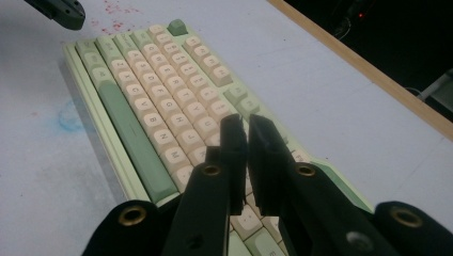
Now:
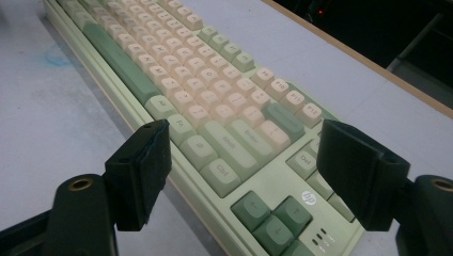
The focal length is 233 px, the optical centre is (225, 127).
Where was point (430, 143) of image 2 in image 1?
out of view
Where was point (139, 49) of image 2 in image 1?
[155, 121]
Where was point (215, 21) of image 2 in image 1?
[245, 58]
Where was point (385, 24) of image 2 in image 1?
[436, 33]
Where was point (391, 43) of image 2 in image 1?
[442, 56]
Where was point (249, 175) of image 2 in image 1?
out of view
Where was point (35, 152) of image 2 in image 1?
out of view
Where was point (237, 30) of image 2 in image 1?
[269, 69]
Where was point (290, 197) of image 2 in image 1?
out of view
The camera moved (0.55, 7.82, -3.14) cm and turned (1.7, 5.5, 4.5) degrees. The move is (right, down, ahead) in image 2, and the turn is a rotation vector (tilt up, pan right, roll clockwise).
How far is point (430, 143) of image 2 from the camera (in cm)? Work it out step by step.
Match in image 1: out of view, so can't triangulate
Estimated depth ≈ 28.6 cm
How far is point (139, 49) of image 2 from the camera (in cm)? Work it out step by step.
Match in image 1: (155, 121)
Lens distortion: small
Without the rotation = (155, 121) rotated by (-1.7, -5.5, -4.5) degrees = (130, 134)
Parallax in y = 134 − 49 = 85 px
Pixels from centre = 134 − 127 = 7 px
Depth = (focal length × move down − pixels from centre × move ahead) / parallax = (233 × 7.82 − 7 × (-3.14)) / 85 = (1822.06 − (-21.98)) / 85 = 1844.04 / 85 = 21.7 cm
